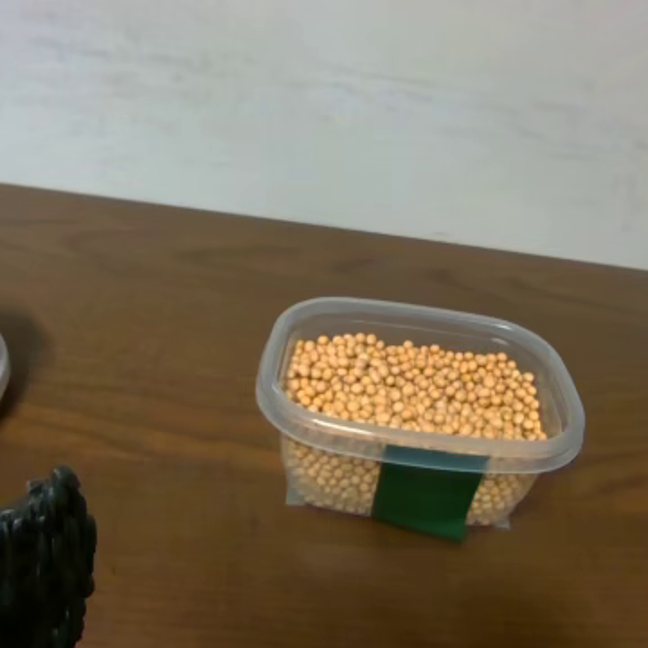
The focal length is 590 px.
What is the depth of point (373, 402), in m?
0.296
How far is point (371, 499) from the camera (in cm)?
28.7
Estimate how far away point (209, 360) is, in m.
0.397
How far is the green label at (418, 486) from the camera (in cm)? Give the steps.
Actual size ~ 4.5 cm
Opposite edges: (380, 477), (471, 499)
Apparent size = sqrt((471 - 380)**2 + (499 - 477)**2) = 94 px
Distance = focal length * actual size / apparent size = 590 * 4.5 / 94 = 28.2 cm
